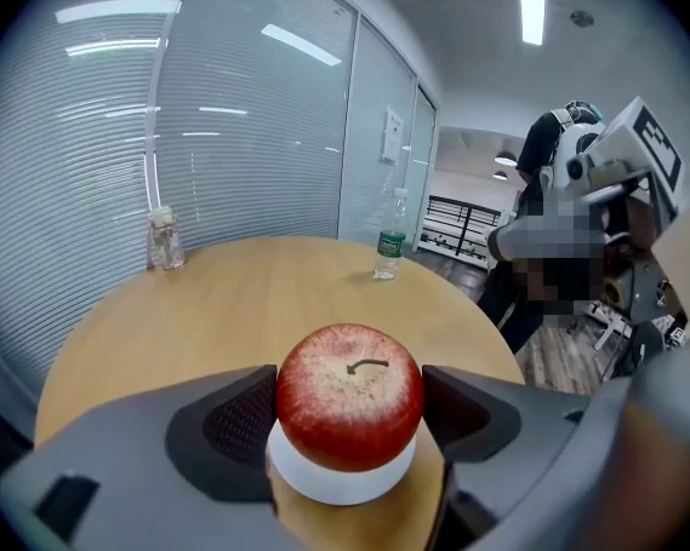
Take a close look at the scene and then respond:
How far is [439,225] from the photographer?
322.0cm

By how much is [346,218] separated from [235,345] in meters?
1.27

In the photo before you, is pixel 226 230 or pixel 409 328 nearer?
pixel 409 328

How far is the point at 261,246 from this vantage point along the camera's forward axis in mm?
629

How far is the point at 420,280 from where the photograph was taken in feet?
1.57

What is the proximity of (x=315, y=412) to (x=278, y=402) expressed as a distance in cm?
2.0

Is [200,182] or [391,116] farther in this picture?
[391,116]

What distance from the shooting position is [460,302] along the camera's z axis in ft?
1.27

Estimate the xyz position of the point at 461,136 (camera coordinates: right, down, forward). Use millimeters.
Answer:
(2356, -2905, 2855)

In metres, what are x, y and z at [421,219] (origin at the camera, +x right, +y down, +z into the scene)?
(1.266, -0.940, 2.851)

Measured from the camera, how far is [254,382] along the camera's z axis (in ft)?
0.20

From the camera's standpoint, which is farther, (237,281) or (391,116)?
(391,116)

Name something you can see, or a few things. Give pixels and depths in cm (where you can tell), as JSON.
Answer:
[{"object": "plate", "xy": [340, 485]}, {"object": "apple", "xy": [351, 394], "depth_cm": 5.9}]

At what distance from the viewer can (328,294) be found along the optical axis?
1.266ft

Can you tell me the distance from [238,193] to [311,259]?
52.7 centimetres

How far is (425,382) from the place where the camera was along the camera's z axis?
73 millimetres

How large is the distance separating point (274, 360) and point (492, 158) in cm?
484.1

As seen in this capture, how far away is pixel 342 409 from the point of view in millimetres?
55
